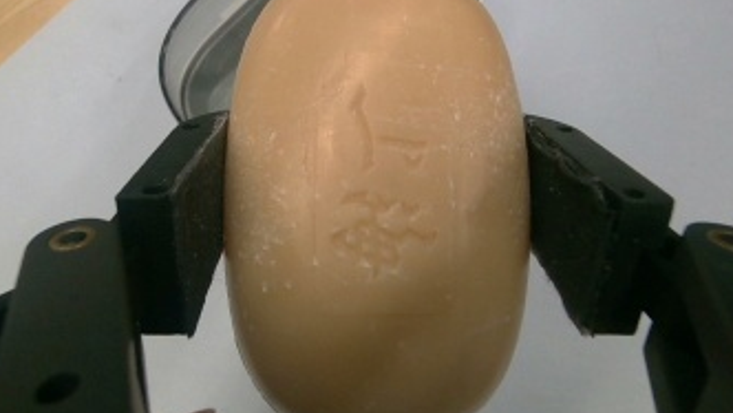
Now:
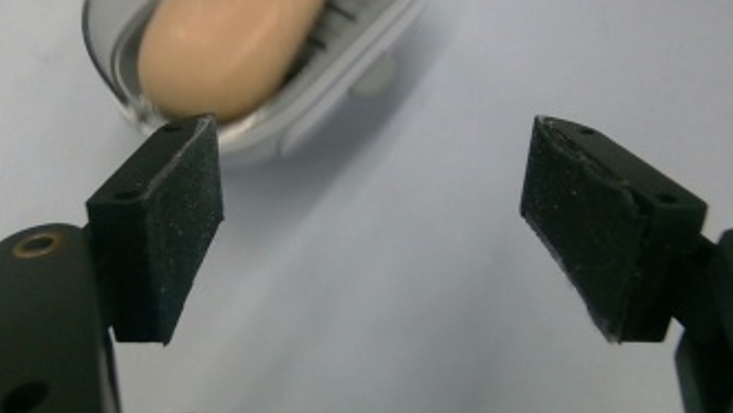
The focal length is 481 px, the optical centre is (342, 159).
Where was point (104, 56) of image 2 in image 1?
[177, 92]
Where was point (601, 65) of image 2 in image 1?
[651, 83]
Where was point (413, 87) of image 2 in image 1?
hidden
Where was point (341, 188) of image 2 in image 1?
hidden
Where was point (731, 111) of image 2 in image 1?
out of view
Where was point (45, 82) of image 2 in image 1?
[120, 100]
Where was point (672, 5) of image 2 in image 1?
[732, 18]
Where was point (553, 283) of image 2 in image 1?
hidden
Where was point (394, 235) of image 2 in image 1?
hidden
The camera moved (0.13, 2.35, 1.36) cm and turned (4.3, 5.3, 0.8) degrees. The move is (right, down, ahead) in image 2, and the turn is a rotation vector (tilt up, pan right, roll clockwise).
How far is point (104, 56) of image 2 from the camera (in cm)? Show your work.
In image 1: (177, 92)
Lens distortion: small
Corrected for the turn = (177, 92) rotated by (-4.3, -5.3, -0.8) degrees = (126, 129)
Disparity in y = 129 - 56 = 73 px
Pixels from centre = 129 - 159 = -30 px
Depth = (focal length · move down - pixels from centre · move ahead) / disparity = (481 · 2.35 - (-30) · 1.36) / 73 = (1130.35 - (-40.8)) / 73 = 1171.15 / 73 = 16.0 cm
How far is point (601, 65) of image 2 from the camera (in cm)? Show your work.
In image 1: (651, 83)
Lens distortion: small
Corrected for the turn = (651, 83) rotated by (-4.3, -5.3, -0.8) degrees = (588, 119)
Disparity in y = 119 - 65 = 54 px
Pixels from centre = 119 - 159 = -40 px
Depth = (focal length · move down - pixels from centre · move ahead) / disparity = (481 · 2.35 - (-40) · 1.36) / 54 = (1130.35 - (-54.4)) / 54 = 1184.75 / 54 = 21.9 cm
